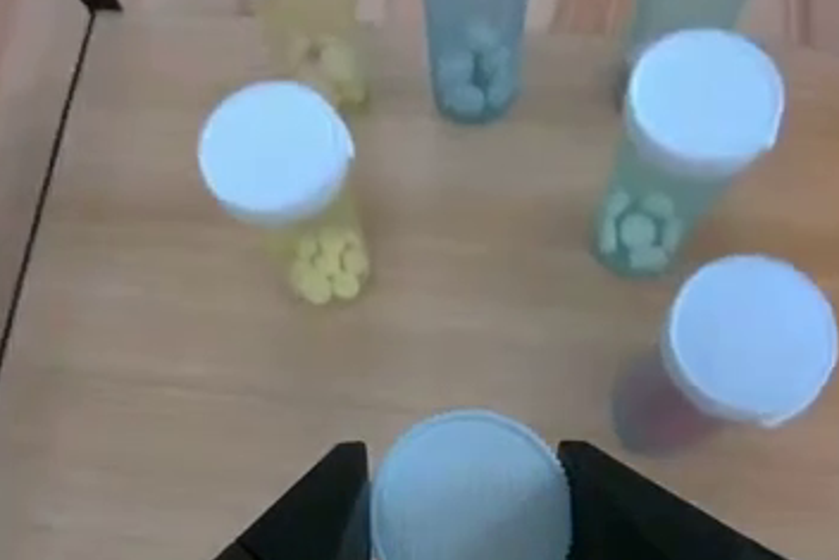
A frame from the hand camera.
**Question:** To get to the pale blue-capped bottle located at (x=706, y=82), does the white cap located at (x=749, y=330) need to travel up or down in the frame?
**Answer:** Up

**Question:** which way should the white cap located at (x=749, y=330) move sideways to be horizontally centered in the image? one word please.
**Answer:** Left

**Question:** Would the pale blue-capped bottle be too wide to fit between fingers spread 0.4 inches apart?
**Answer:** Yep

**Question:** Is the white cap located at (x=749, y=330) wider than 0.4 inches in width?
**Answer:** Yep

